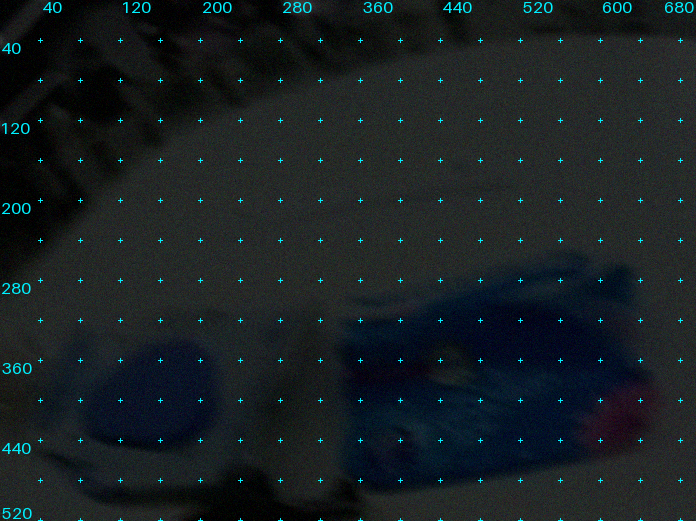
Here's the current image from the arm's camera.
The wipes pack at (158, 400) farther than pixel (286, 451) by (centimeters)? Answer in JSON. {"estimate_cm": 3.6}
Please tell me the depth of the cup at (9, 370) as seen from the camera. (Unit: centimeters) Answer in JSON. {"estimate_cm": 24.1}
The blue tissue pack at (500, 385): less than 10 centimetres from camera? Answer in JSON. {"estimate": false}
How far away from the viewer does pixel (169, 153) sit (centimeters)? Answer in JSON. {"estimate_cm": 85.7}
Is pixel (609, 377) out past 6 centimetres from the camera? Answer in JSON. {"estimate": true}
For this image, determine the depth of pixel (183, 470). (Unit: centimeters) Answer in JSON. {"estimate_cm": 17.4}
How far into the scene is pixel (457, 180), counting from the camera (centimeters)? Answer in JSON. {"estimate_cm": 32.9}
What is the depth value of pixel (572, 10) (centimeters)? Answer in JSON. {"estimate_cm": 229.8}
